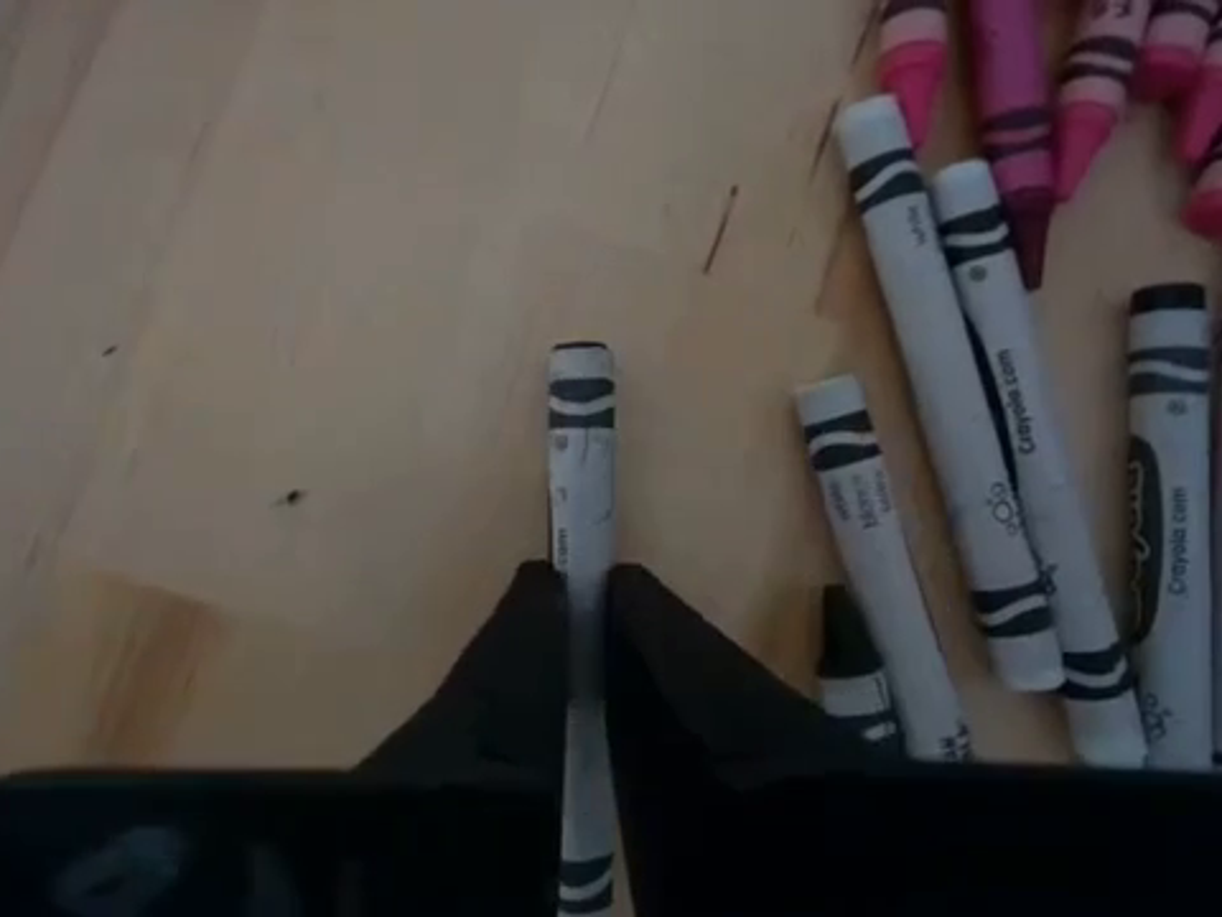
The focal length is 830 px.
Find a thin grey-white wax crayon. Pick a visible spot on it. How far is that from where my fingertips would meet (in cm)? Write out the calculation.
Where the fingertips would meet: at (581, 610), depth: about 11.0 cm
Thin grey-white wax crayon: at (887, 179), depth: about 11.1 cm
Forward = object depth - fingertip depth = 11.1 - 11.0 = 0.1 cm
Right of the fingertips: about 4.2 cm
Down from the fingertips: about -5.8 cm
Distance = sqrt(forward^2 + right^2 + down^2) = sqrt(0.1^2 + 4.2^2 + (-5.8)^2) = 7.2 cm
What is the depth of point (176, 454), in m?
0.111
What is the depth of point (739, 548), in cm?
11.3
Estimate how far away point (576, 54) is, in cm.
11.7
